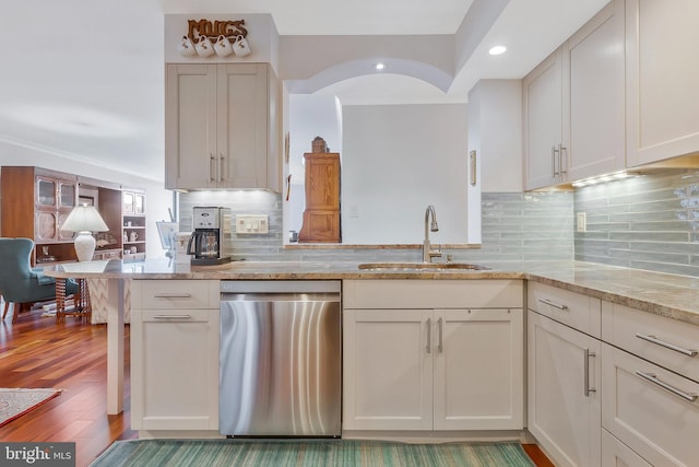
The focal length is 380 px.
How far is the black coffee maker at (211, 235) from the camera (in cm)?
229.1
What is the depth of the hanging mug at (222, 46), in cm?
219.7
